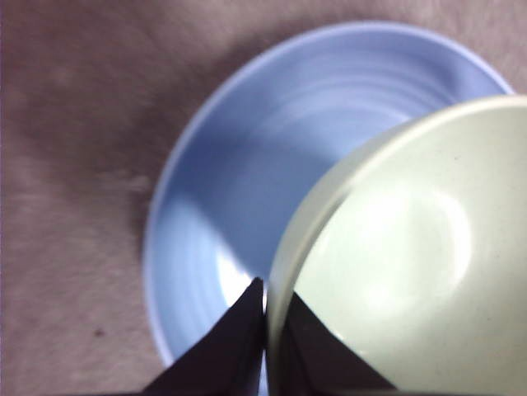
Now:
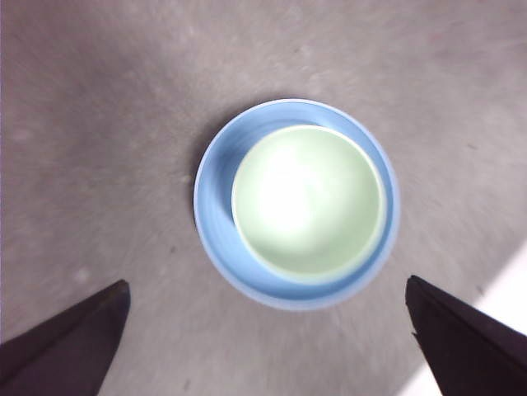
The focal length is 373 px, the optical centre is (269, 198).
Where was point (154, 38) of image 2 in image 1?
out of view
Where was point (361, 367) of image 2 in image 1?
out of view
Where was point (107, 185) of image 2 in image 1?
out of view
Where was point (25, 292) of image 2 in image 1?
out of view
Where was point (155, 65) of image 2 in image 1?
out of view
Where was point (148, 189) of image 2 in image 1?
[46, 203]
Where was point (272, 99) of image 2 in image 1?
[340, 19]
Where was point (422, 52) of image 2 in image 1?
out of view
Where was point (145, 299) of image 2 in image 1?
out of view
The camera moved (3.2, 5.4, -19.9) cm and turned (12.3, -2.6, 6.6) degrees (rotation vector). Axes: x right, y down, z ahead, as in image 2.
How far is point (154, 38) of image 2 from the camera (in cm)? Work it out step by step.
In image 1: out of view, so can't triangulate
Depth by eye ≈ 37.2 cm
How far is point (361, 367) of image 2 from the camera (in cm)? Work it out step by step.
In image 1: out of view, so can't triangulate
Depth by eye ≈ 37.4 cm
